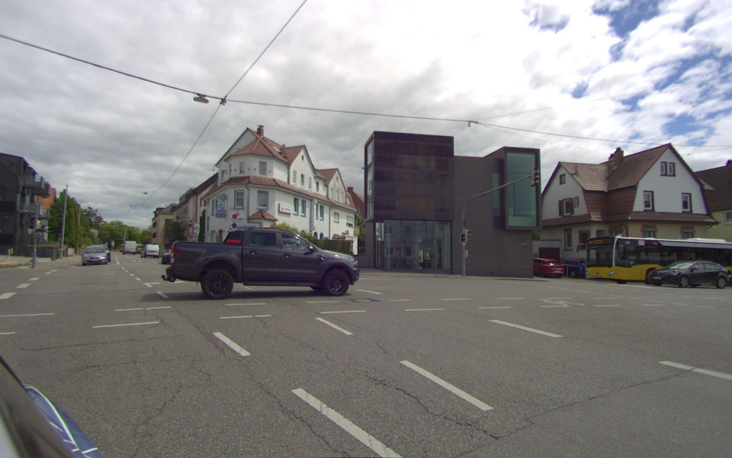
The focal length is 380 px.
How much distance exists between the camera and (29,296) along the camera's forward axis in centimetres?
1001

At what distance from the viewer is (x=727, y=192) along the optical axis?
3700 cm

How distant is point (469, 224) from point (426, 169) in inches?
205

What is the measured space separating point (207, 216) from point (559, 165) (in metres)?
38.1

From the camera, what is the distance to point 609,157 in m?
37.5

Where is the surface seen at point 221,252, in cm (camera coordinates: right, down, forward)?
(-346, 60, 949)

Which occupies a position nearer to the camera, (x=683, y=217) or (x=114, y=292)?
(x=114, y=292)

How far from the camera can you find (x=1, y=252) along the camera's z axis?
35.4 metres

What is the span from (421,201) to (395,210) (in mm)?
2009

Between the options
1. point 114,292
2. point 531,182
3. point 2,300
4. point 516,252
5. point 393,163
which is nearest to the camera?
point 2,300

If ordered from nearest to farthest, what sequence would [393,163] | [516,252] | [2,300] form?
1. [2,300]
2. [393,163]
3. [516,252]

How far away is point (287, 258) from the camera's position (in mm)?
10271

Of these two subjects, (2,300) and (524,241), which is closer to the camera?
(2,300)

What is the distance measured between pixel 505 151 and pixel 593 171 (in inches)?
486

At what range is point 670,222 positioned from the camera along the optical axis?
100ft

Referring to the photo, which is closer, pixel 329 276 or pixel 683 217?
pixel 329 276

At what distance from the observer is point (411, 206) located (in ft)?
89.6

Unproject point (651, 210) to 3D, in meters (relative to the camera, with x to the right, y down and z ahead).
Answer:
(23.55, -1.33, 30.78)

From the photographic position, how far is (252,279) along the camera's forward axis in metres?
9.86

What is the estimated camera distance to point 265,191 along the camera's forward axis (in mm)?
36642

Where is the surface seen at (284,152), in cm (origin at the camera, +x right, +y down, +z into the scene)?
(-853, -820, 4298)

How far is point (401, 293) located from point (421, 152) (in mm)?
17576

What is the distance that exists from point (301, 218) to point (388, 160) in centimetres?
1752
